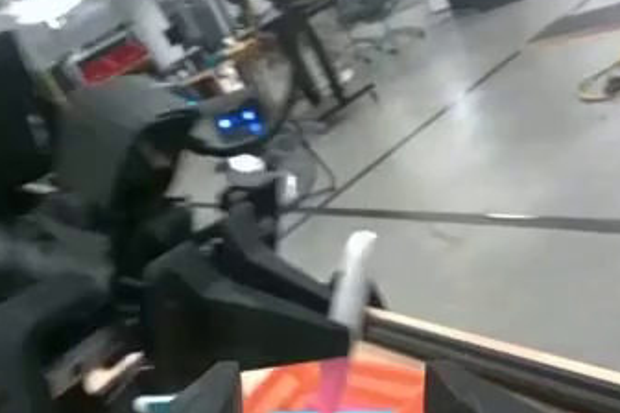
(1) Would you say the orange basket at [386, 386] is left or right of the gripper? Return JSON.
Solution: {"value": "right"}
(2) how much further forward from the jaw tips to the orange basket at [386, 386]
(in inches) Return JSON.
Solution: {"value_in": 12}
